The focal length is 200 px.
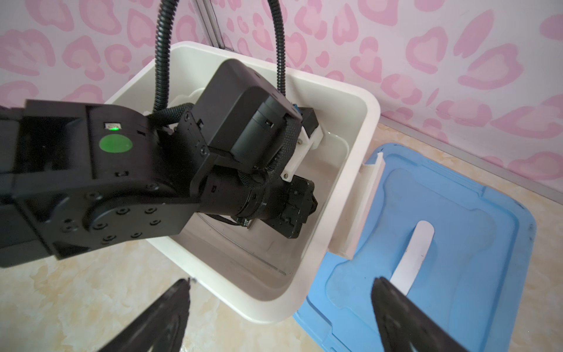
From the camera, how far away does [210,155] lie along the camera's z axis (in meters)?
0.13

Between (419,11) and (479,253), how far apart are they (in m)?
0.34

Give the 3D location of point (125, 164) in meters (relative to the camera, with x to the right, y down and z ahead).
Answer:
(-0.084, -0.006, 0.107)

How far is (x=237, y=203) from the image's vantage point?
17.9cm

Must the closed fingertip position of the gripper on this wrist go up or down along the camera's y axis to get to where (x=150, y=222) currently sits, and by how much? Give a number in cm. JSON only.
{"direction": "up", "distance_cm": 2.4}

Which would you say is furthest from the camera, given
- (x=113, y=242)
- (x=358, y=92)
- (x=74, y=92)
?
(x=74, y=92)

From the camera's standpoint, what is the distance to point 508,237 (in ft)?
0.92

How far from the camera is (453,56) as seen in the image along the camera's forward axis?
0.30 m

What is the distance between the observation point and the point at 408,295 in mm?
265

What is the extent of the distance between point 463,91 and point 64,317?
0.73 m

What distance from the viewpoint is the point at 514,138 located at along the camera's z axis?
1.046 feet

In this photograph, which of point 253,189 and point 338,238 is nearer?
point 338,238

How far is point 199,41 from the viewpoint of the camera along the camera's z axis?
0.59m

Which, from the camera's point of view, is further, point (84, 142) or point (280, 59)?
point (280, 59)

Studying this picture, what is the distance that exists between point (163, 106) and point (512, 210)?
1.520 ft

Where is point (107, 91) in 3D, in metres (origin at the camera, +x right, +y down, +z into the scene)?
(-0.421, -0.195, 0.482)

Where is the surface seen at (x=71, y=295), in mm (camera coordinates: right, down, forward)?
(-346, 185, 326)

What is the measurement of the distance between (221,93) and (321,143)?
208 millimetres

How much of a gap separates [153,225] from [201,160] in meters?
0.05

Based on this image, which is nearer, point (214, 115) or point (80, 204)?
point (80, 204)

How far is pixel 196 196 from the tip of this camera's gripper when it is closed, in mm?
82

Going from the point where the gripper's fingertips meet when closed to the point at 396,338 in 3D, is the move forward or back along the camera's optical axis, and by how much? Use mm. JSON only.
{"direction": "back", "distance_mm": 18}

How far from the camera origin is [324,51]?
0.42 meters

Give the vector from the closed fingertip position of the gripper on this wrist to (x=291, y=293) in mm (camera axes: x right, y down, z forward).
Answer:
(9, 29, 49)

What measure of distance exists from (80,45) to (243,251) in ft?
1.72

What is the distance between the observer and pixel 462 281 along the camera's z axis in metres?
0.27

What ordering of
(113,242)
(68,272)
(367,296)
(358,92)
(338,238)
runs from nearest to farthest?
(113,242)
(338,238)
(358,92)
(367,296)
(68,272)
